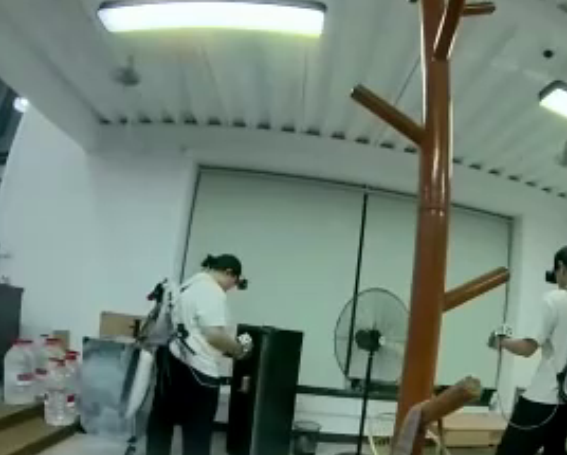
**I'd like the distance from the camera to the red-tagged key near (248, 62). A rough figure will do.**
I can't spot any red-tagged key.

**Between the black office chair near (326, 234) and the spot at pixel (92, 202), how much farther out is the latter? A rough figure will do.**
This image doesn't seem to have a black office chair in it.

